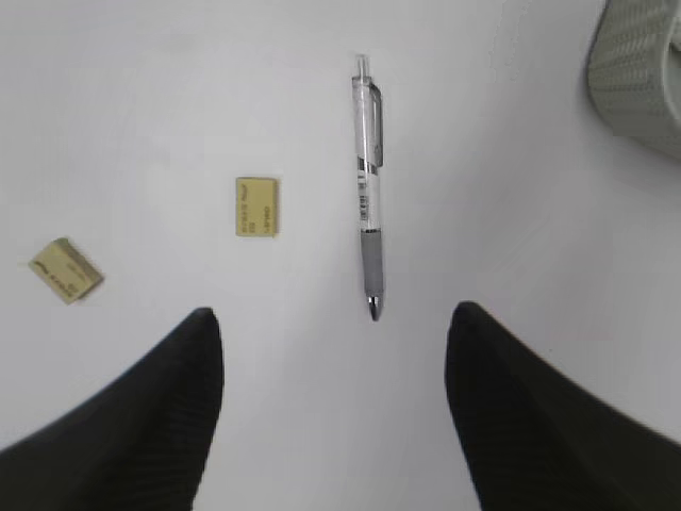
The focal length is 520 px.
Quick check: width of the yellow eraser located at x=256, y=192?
~2.2 centimeters

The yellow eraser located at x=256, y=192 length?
~3.2 centimeters

